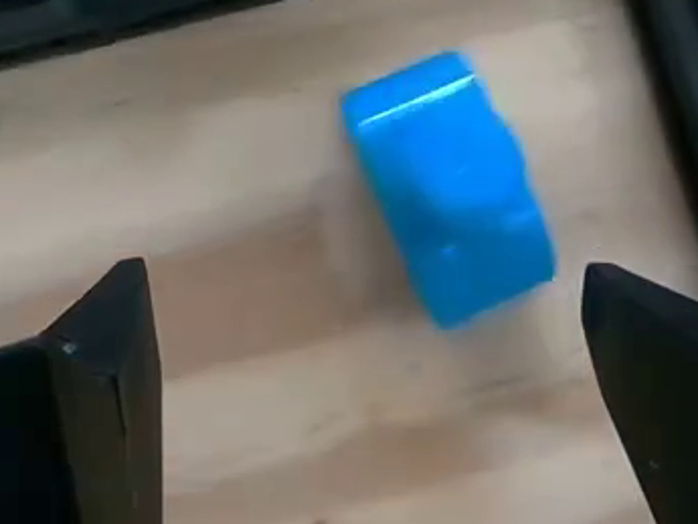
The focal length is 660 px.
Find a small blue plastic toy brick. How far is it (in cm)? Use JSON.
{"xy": [440, 154], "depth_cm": 13.7}
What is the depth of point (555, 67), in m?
0.193
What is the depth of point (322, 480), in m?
0.177
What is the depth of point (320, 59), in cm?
19.2
